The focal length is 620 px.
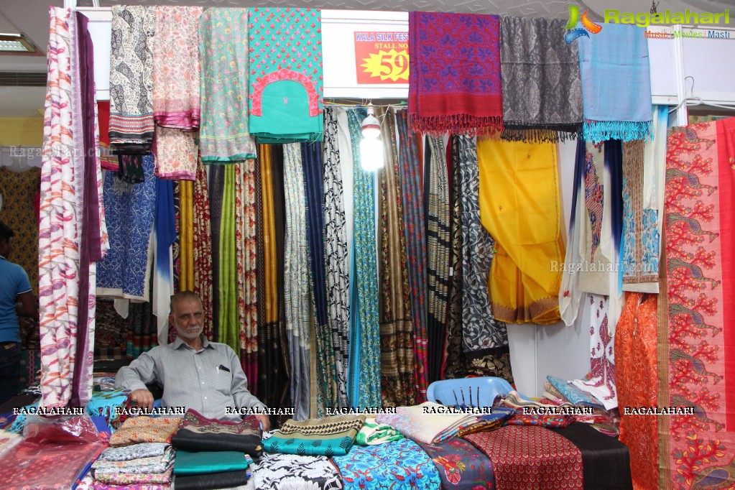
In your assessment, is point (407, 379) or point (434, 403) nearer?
point (434, 403)

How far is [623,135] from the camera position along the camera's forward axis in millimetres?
2750

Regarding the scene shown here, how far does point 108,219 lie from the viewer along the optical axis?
3.76m

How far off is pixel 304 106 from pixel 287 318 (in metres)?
1.74

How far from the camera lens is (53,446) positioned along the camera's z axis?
2.39 meters

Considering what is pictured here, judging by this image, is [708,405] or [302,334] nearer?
[708,405]

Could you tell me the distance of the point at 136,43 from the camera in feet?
8.26

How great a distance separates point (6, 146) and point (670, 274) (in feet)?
16.0

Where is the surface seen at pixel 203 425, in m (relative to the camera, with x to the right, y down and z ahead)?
(-0.65, 0.72, 2.47)

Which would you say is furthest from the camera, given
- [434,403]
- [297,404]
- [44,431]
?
[297,404]

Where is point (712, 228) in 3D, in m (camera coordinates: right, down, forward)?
(1.46, -0.07, 2.62)

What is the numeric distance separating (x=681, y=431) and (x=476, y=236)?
1859 millimetres

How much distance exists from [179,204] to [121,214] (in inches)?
13.4

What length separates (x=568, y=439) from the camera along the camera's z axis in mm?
2684

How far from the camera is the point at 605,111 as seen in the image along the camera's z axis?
2.71 metres

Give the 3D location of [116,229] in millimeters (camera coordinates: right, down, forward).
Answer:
(-1528, -94, 3771)

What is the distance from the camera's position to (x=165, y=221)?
3770 millimetres

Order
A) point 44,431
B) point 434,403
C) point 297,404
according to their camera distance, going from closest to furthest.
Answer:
point 44,431 < point 434,403 < point 297,404

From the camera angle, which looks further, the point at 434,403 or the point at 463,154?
the point at 463,154

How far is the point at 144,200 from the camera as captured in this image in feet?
12.3

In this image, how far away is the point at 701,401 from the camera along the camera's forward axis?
2604mm

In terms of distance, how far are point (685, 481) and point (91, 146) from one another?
2.80m

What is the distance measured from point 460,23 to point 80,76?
157 centimetres
